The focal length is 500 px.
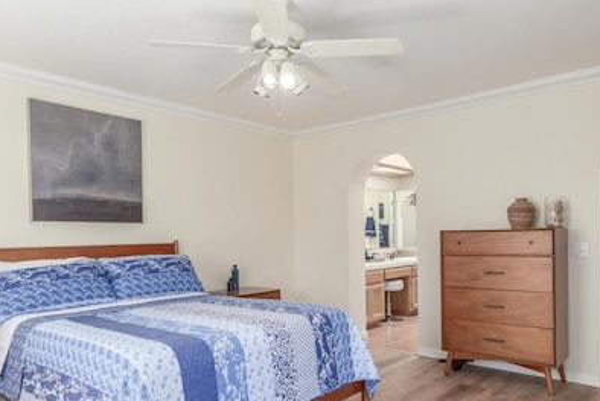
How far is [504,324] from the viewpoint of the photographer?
3911 millimetres

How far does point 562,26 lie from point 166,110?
3.22 metres

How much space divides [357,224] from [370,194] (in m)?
2.03

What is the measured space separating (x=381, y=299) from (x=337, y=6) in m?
4.53

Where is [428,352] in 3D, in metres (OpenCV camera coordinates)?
(1.26, 1.50, 4.79)

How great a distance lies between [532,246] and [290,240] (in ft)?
9.25

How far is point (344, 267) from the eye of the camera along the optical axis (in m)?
5.51

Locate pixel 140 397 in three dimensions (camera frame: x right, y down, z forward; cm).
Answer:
(-63, 77, 188)

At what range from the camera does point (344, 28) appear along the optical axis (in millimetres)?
2979

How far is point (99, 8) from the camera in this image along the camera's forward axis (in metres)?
2.74

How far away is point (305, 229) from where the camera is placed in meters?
5.88

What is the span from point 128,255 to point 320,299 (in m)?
2.37

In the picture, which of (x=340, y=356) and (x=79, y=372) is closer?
(x=79, y=372)

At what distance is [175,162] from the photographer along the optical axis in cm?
473

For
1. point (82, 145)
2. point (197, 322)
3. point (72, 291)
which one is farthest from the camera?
point (82, 145)

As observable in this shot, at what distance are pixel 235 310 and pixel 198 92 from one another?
209 cm

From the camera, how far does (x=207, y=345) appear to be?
2243 mm

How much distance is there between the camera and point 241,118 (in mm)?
5252

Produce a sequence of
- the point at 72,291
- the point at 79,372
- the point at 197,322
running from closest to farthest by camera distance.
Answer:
the point at 79,372, the point at 197,322, the point at 72,291

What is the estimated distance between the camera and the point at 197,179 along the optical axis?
4913 millimetres

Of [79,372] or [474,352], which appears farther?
[474,352]

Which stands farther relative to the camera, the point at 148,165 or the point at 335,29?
the point at 148,165

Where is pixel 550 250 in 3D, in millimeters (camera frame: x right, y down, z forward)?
(1867, 382, 3737)
